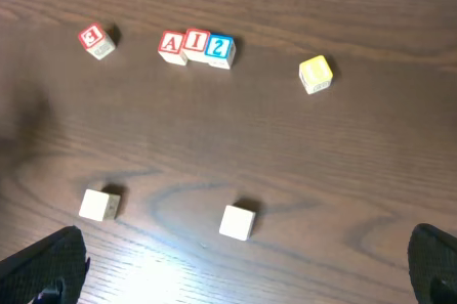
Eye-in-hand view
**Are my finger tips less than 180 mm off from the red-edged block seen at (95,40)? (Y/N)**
N.

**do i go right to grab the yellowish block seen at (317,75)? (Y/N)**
Y.

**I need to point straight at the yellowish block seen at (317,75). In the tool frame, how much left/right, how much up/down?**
Right 84 mm, down 30 mm.

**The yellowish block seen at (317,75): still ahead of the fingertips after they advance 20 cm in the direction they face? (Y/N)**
Y.

